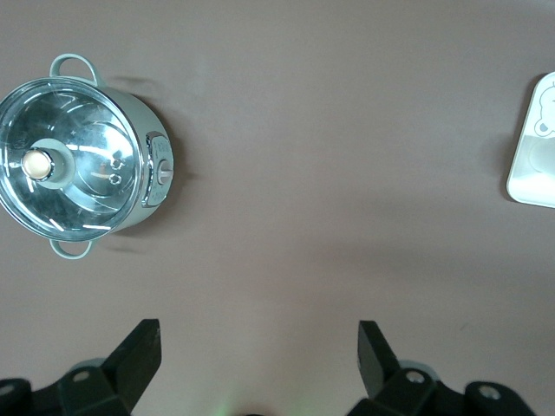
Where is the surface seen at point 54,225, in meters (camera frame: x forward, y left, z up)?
(0.527, 0.358, -0.022)

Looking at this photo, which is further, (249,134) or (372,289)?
(372,289)

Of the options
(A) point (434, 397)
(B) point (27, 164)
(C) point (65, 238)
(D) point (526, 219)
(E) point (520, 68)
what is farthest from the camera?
(D) point (526, 219)

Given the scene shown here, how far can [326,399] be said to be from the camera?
0.692 metres

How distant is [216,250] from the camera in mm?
645

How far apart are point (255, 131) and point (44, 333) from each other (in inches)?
23.99

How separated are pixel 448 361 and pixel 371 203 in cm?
35.9

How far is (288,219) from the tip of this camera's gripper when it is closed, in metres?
0.465

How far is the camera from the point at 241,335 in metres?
0.676

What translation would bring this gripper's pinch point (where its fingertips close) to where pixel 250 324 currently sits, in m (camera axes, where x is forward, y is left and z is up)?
(0.506, 0.050, -0.163)

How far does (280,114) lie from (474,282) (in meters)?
0.477

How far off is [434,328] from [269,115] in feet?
1.687

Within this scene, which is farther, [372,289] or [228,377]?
[228,377]

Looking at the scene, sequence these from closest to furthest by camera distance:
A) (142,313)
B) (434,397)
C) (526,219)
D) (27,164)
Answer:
(434,397) → (27,164) → (526,219) → (142,313)

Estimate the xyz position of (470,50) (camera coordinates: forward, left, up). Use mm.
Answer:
(557, -318, 270)

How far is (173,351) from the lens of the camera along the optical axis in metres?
0.691

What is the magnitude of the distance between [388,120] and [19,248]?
751 millimetres

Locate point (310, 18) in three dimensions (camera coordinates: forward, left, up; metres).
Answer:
(0.562, -0.052, 0.325)

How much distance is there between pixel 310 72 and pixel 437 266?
1.390 feet

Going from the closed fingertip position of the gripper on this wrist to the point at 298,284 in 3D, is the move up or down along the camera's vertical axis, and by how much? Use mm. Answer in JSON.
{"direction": "down", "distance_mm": 79}

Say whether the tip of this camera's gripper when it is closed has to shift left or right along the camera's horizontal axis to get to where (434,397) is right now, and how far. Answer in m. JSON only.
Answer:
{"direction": "right", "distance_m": 0.055}

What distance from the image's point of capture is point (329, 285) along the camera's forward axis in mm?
646

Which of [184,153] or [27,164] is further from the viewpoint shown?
[184,153]

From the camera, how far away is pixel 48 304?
0.687m

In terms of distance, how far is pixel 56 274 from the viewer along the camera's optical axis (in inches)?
26.49

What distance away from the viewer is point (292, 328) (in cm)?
66.6

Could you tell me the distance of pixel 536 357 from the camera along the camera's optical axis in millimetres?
649
